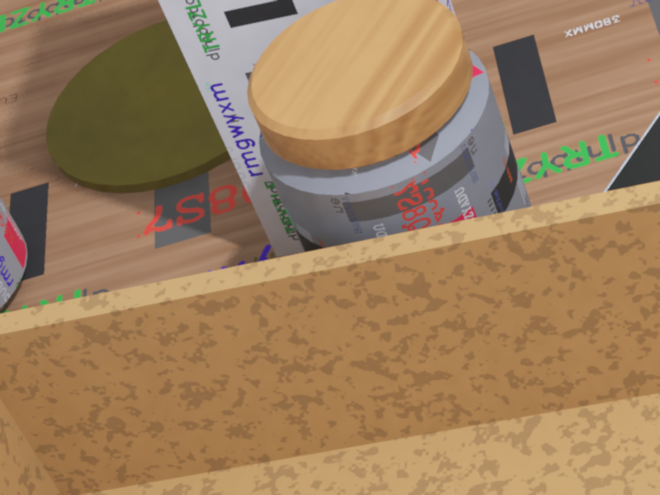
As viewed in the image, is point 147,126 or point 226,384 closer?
point 226,384

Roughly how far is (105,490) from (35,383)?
0.051 m

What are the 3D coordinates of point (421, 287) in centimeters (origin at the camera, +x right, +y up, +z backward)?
(2.5, -1.1, -54.7)

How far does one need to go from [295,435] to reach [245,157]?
0.325ft

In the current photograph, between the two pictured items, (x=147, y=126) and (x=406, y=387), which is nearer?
(x=406, y=387)

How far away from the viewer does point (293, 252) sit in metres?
0.668

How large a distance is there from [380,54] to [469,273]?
0.066 m

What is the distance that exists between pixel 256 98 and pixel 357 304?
2.52 inches

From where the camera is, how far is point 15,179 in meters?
0.751

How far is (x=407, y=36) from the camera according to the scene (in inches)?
21.79

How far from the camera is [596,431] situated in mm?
569

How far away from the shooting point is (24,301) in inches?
27.45

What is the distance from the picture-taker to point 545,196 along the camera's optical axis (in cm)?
65.2

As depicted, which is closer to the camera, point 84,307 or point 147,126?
point 84,307

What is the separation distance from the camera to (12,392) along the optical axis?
585mm

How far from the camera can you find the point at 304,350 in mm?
567

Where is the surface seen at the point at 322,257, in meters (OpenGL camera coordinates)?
(-0.002, -0.003, -0.548)

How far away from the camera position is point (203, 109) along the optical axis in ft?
2.424

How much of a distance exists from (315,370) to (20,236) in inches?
6.86

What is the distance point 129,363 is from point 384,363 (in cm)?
7.3

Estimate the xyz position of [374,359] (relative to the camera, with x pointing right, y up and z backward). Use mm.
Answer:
(13, -32, -568)
